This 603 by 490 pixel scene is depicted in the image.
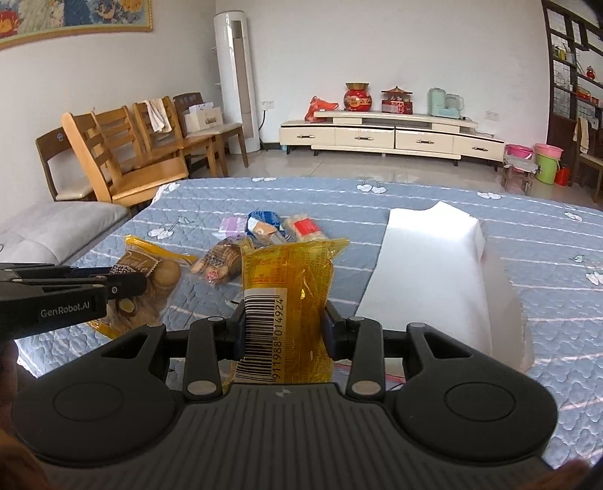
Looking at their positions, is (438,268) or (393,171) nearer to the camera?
(438,268)

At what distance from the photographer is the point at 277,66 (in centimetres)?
248.5

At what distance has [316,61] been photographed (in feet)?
7.606

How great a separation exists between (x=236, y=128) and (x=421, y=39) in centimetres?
195.2

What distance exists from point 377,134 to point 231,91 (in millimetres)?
1485

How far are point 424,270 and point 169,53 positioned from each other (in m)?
2.800

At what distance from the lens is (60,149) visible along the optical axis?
1.314 m

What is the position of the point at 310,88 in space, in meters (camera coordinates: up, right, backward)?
(1.514, 0.183, -2.486)

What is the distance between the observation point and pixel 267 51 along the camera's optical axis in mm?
2433

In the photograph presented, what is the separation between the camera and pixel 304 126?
2537 mm

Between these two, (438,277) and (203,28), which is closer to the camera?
(438,277)

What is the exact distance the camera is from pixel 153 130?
6.468 feet

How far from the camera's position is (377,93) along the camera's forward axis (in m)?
2.280

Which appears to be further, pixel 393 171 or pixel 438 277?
pixel 393 171

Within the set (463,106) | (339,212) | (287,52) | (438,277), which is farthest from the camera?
(287,52)

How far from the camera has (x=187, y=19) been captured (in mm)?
2046

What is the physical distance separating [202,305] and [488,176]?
2.355m

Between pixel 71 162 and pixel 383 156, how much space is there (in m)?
2.525

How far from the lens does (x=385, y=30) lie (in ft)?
6.289

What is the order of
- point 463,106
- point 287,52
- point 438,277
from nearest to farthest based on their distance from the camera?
point 438,277
point 463,106
point 287,52

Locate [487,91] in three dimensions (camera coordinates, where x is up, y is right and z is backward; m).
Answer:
(1.288, 1.675, -1.728)

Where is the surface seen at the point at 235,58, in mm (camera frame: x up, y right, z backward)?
(1811, -558, -2322)

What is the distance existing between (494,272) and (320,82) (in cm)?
264.6
